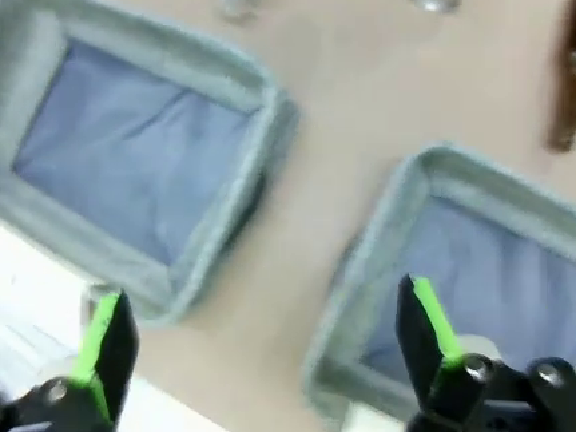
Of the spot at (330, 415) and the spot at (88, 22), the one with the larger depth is the spot at (88, 22).
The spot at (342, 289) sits 33.3 cm from the camera.
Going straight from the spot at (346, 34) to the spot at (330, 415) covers 33.7 cm.
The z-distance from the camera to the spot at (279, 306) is 43.3 cm.
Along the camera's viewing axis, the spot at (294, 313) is 43.2 cm out.
